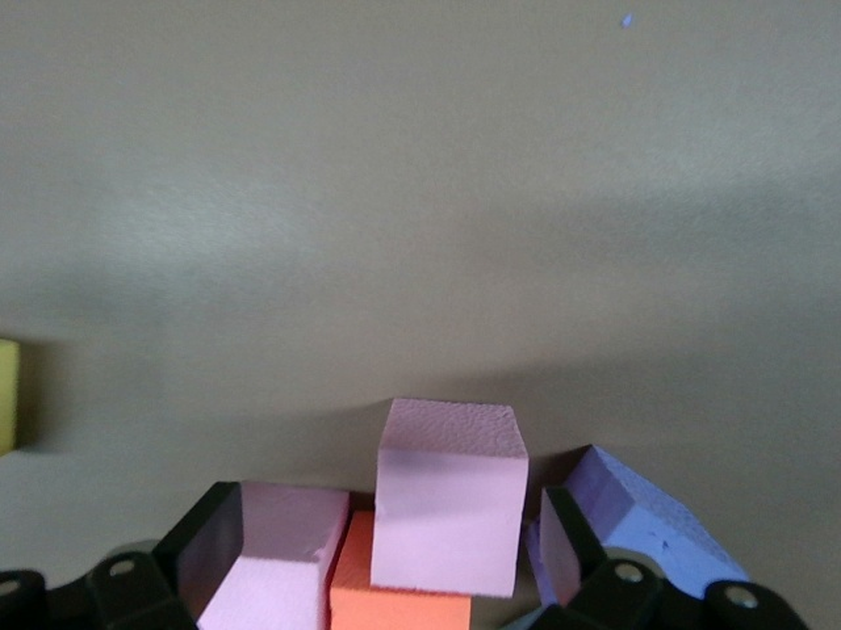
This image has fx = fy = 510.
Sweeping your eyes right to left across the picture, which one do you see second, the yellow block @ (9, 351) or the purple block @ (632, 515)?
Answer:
The yellow block
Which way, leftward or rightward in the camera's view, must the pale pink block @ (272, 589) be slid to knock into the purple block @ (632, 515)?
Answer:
Rightward
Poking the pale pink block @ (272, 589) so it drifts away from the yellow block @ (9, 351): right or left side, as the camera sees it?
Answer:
Left
